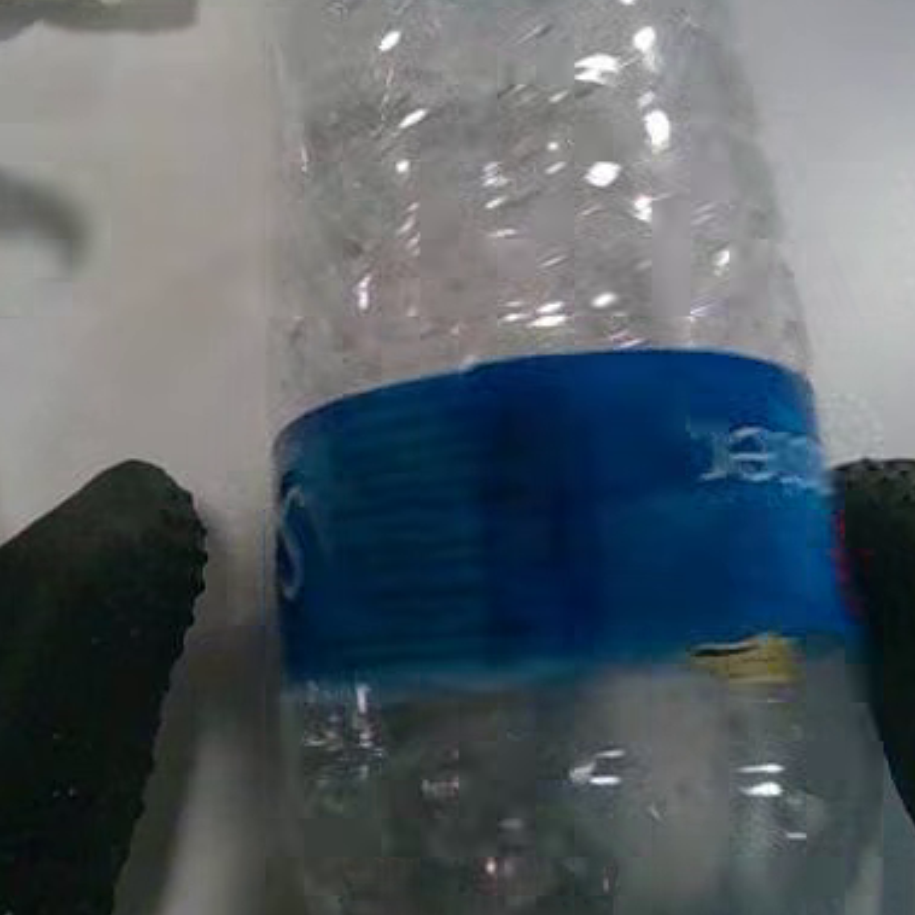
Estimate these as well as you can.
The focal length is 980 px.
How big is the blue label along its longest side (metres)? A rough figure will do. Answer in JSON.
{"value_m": 0.05}
